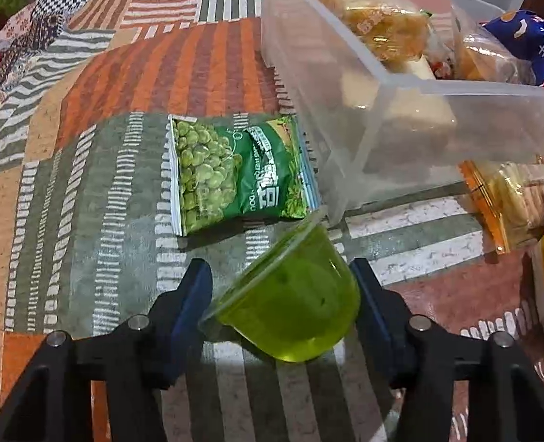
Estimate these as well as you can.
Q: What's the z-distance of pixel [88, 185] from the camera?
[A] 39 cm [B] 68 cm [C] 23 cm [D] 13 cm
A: D
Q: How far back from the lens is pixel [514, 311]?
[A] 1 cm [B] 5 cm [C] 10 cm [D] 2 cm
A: C
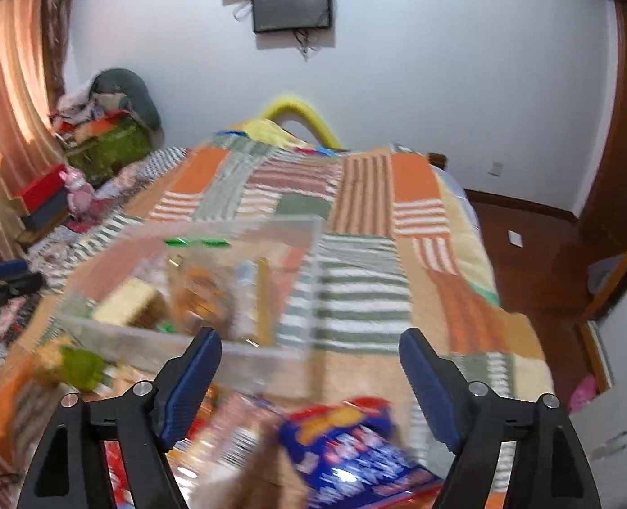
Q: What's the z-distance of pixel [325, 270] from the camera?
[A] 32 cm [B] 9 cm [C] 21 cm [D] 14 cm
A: A
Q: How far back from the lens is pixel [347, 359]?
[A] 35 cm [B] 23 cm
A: B
